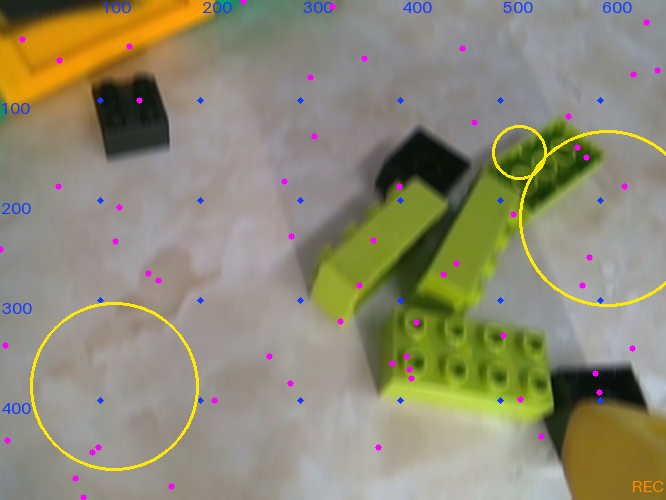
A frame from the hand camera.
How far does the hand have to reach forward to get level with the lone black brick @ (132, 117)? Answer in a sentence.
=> Projected onto the approach axis, the distance from the fingertips to the lone black brick @ (132, 117) comes to 19.9 centimetres.
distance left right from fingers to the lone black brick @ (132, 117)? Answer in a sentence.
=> For the fingers to line up with the lone black brick @ (132, 117), the hand should shift 6.7 centimetres left.
